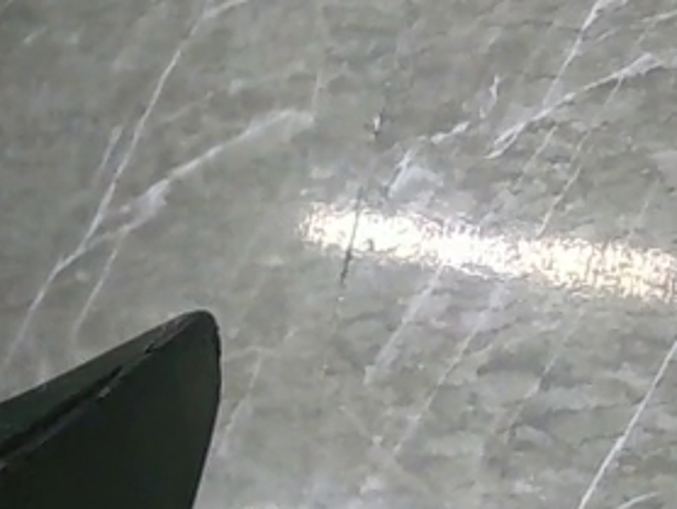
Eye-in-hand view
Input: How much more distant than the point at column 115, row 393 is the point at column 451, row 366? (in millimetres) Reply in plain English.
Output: Roughly 281 mm farther from the camera.
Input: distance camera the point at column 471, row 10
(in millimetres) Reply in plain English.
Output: Maybe 424 mm.
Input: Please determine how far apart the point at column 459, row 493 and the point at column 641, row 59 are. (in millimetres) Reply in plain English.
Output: 194 mm or so.
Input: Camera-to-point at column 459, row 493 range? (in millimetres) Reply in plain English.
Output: About 390 mm.
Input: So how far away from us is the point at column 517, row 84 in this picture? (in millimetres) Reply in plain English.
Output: About 407 mm from the camera.
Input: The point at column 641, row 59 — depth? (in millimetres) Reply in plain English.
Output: 381 mm, roughly.
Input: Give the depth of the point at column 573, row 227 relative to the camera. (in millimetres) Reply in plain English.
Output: Depth: 384 mm.
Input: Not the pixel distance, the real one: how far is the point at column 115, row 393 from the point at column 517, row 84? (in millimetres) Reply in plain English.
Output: Around 318 mm, point to point.
